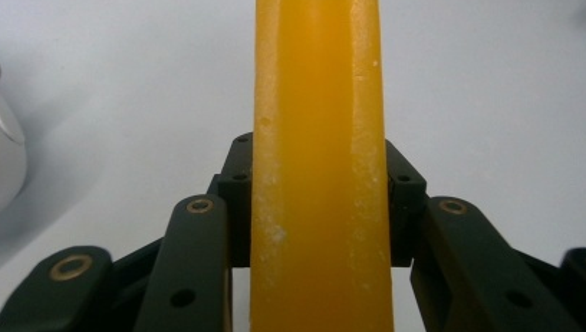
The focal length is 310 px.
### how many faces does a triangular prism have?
a triangular prism has five faces.

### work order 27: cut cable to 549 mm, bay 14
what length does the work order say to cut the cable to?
it says to cut the cable to 549 mm.

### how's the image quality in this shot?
it's a bit soft and grainy, with fairly dull lighting.

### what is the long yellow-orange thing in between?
the two sides of the black gripper

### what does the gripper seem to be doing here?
holding or grasping something

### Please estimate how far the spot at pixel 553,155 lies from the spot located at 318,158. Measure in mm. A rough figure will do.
241 millimetres.

